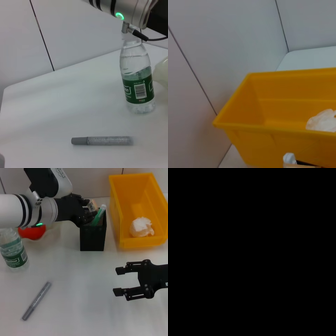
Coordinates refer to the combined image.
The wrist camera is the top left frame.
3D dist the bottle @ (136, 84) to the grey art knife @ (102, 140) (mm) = 124
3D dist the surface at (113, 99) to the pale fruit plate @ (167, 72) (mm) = 146
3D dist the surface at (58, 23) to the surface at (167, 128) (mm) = 578
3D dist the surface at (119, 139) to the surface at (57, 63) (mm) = 551
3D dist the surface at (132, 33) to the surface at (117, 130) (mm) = 186
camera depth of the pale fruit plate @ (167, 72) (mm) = 513
